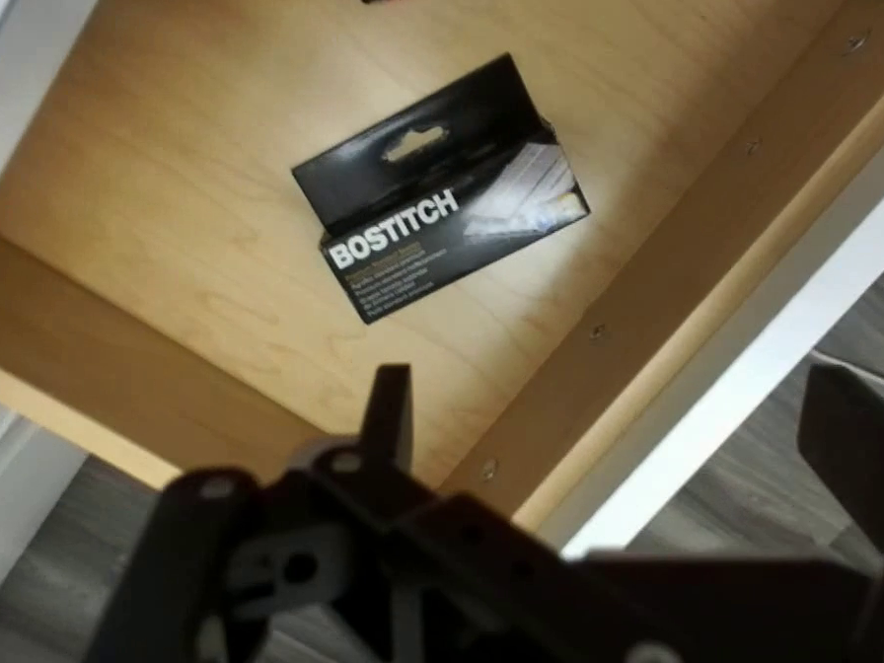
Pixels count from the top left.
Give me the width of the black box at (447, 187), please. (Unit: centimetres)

roughly 10.7 centimetres

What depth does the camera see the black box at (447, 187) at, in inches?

It's 11.8 inches away.

